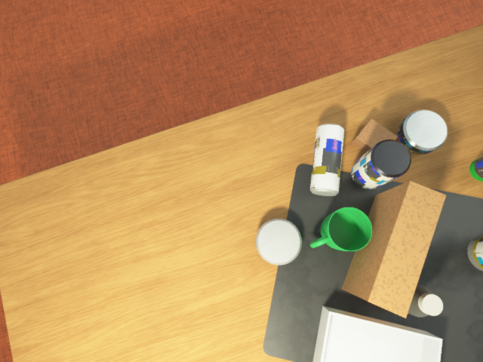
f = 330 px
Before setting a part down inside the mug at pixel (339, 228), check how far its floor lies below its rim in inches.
2.7 inches

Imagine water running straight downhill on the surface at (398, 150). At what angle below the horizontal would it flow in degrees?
0°

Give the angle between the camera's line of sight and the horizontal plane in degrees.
79°

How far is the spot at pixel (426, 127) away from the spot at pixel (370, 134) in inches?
4.2 inches

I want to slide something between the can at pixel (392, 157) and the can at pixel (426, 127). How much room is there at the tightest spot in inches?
2.4 inches

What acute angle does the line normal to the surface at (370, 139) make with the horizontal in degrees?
90°

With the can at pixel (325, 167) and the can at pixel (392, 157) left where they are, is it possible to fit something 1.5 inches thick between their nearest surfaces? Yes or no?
no

